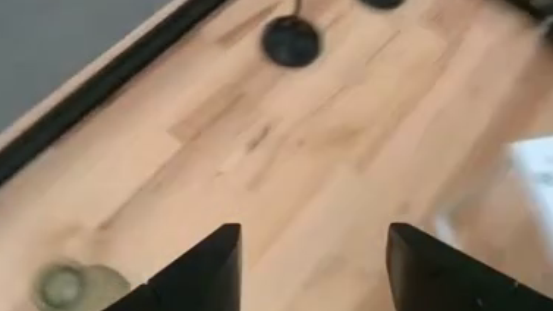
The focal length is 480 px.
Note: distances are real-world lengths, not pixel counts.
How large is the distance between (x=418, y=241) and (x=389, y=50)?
1.678 feet

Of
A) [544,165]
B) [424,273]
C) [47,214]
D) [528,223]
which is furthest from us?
[528,223]

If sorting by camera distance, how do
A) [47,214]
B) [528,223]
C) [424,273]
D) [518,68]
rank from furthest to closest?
[518,68]
[528,223]
[47,214]
[424,273]

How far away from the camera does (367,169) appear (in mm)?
497

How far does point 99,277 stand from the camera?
388 millimetres

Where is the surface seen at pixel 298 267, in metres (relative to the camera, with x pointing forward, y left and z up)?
(0.441, -0.021, -0.105)

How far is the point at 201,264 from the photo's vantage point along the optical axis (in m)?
0.08

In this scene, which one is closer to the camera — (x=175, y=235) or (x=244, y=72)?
(x=175, y=235)

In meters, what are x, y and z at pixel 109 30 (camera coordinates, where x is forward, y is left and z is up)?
(1.604, 0.563, 0.422)

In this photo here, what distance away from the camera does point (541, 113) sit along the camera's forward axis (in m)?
0.56

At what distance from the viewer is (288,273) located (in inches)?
17.21

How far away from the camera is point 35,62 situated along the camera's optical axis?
4.968 feet

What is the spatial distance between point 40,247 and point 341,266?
27.4 centimetres

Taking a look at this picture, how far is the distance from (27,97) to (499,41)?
135.3 centimetres

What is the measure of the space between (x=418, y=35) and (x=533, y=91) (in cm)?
15.2

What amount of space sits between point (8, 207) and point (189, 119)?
18.9 cm

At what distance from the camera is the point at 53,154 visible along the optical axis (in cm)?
45.9

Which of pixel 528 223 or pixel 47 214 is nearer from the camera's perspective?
pixel 47 214

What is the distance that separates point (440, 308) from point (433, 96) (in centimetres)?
50.5

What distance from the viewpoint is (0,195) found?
0.43 meters

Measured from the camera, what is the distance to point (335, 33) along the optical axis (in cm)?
57.4

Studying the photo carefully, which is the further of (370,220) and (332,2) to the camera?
(332,2)

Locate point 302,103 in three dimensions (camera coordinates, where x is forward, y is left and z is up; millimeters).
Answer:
(524, -29, 57)
